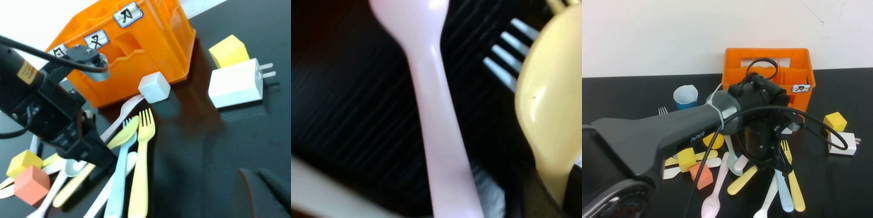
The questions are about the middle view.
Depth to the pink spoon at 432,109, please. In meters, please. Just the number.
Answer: 0.132
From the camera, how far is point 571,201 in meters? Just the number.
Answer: 0.097
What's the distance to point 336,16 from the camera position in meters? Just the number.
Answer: 0.127
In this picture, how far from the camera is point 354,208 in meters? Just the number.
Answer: 0.129
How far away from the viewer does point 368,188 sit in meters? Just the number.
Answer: 0.142
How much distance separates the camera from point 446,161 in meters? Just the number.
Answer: 0.132
